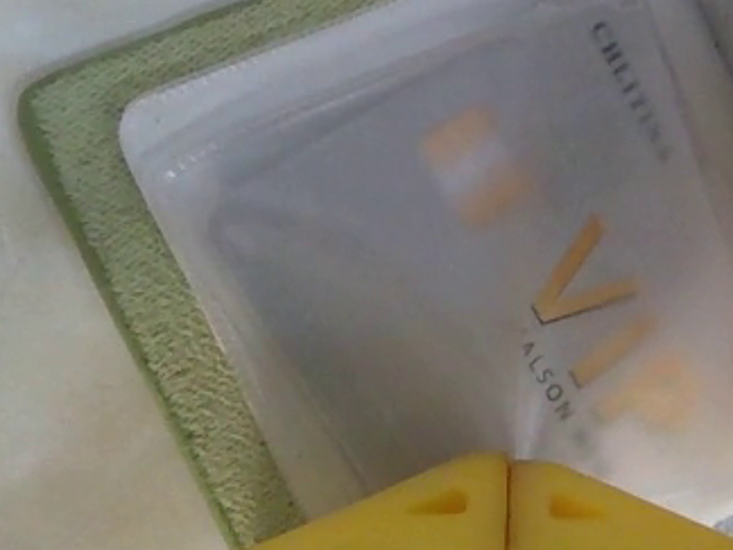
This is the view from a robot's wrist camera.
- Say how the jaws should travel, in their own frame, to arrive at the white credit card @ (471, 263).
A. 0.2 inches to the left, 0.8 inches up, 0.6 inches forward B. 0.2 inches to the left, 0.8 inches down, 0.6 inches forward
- A
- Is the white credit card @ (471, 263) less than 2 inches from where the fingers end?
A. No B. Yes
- B
